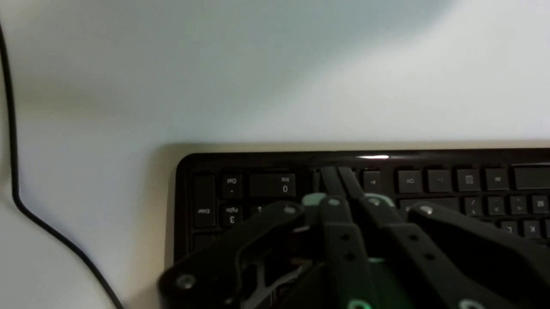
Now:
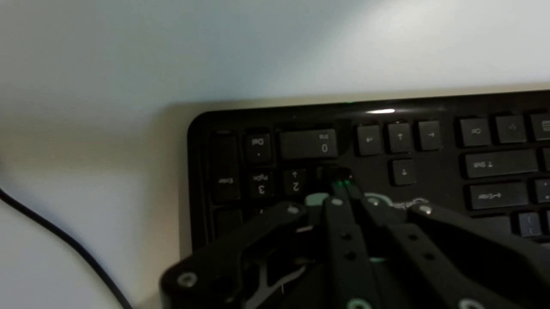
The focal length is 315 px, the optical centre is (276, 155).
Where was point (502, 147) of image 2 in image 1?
[431, 195]
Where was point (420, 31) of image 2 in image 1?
[374, 94]
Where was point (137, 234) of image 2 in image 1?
[131, 248]
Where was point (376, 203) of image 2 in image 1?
on the gripper
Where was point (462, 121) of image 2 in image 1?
[399, 172]
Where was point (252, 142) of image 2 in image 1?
[227, 181]
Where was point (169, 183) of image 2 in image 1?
[159, 208]
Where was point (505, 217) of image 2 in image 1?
hidden
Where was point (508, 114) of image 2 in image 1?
[439, 168]
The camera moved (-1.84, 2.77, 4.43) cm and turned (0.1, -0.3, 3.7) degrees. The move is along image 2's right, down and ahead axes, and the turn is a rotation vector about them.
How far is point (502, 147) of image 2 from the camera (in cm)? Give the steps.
Match in image 1: (431, 195)
Lens distortion: small
With the camera's turn undone = (431, 195) rotated by (-0.1, 0.3, -3.7) degrees = (435, 185)
Parallax in x = 435 − 502 = -67 px
Pixels from centre = 435 − 276 = 159 px
Depth = (focal length × move right − pixels from centre × move ahead) ÷ parallax = (315 × (-1.84) − 159 × 4.43) ÷ (-67) = (-579.6 − 704.37) ÷ (-67) = -1283.97 ÷ (-67) = 19.2 cm
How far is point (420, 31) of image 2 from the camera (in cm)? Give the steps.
Match in image 1: (374, 94)
Lens distortion: small
With the camera's turn undone = (374, 94) rotated by (-0.1, 0.3, -3.7) degrees = (372, 88)
Parallax in y = 88 − 31 = 57 px
Pixels from centre = 88 − 155 = -67 px
Depth = (focal length × move down − pixels from centre × move ahead) ÷ parallax = (315 × 2.77 − (-67) × 4.43) ÷ 57 = (872.55 − (-296.81)) ÷ 57 = 1169.36 ÷ 57 = 20.5 cm
